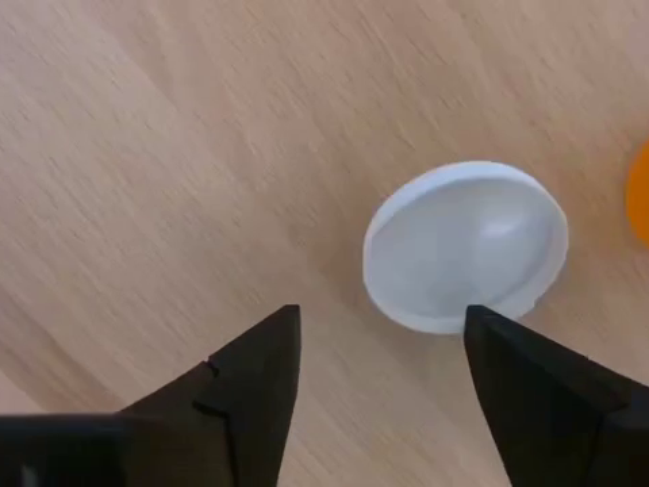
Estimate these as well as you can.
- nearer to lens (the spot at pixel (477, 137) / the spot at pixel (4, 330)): spot at pixel (477, 137)
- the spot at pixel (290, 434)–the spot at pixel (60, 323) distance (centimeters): 11.1
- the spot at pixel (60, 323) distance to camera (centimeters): 18.0
